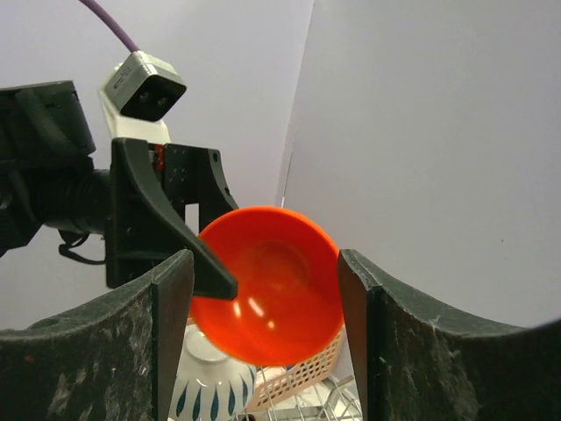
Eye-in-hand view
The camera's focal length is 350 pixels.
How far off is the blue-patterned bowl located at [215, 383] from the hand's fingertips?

23.0 cm

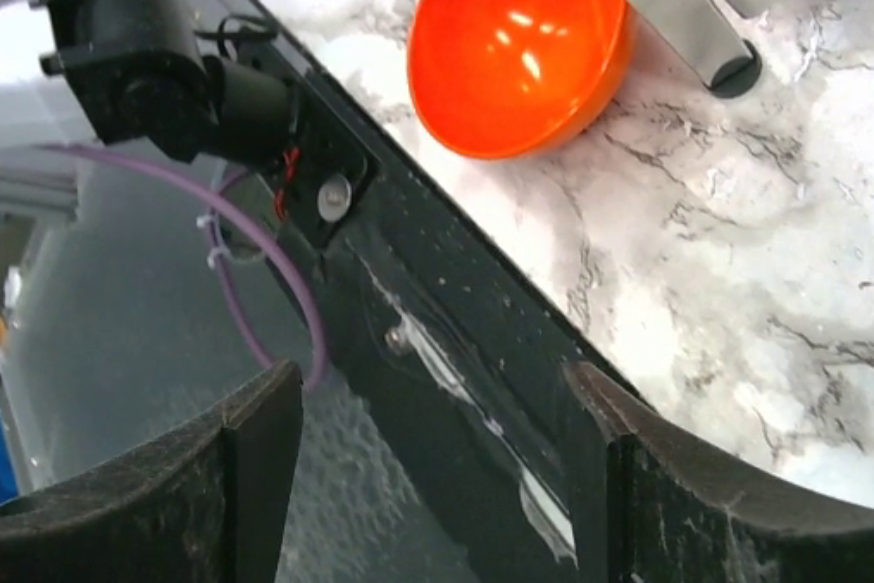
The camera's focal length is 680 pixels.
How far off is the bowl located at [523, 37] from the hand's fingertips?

21.3 cm

